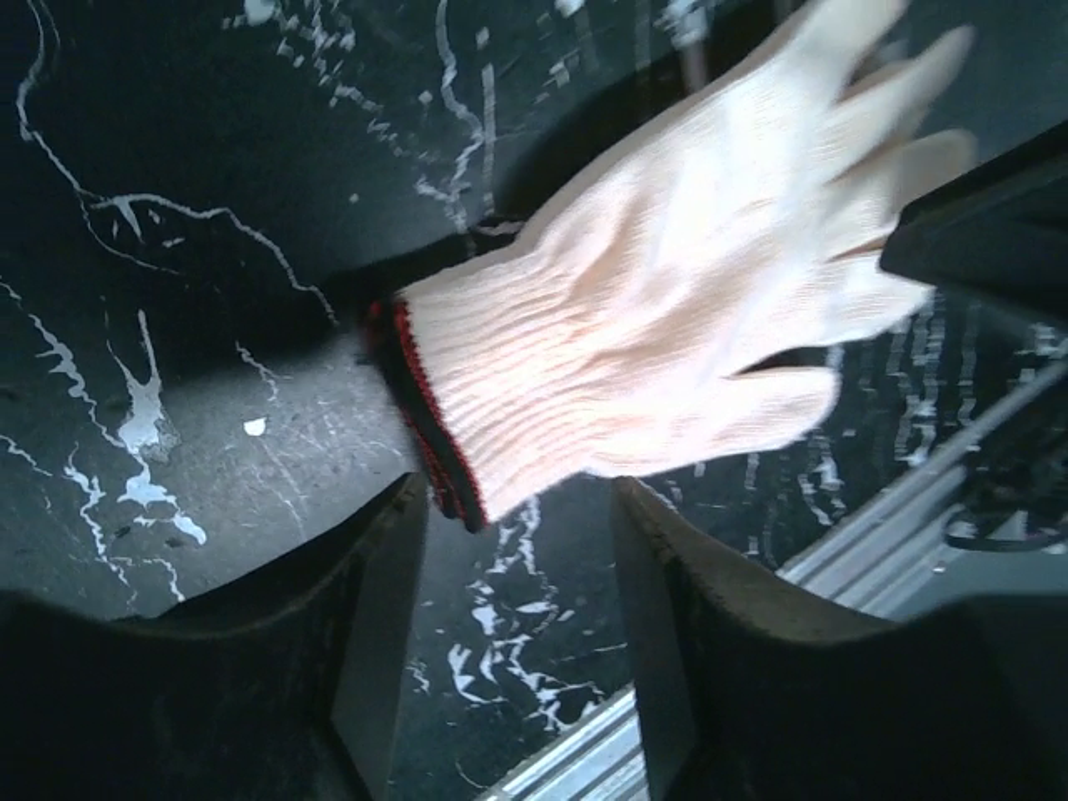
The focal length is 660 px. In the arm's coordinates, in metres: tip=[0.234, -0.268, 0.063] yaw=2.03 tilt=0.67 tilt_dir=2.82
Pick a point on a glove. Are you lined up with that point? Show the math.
Glove: pixel (710, 249)
Where the gripper would land if lowered straight down: (464, 437)
Error right in the image ≈ 0.085 m
Error up in the image ≈ 0.041 m
Image right, in the arm's axes = (cos(yaw), sin(yaw)) = (cos(2.03), sin(2.03)) = (-0.443, 0.896)
Image up, in the arm's axes = (-sin(yaw), cos(yaw)) = (-0.896, -0.443)
Move = error right × image right + error up × image up = 0.085 × (-0.443, 0.896) + 0.041 × (-0.896, -0.443) = (-0.074, 0.058) m
Goal = tip + move = (0.234, -0.268) + (-0.074, 0.058) = (0.160, -0.210) m
Length of the move = √((-0.074)² + 0.058²) = 0.094 m
Lined up (within 0.02 m)? 0.094 ≥ 0.02, so no
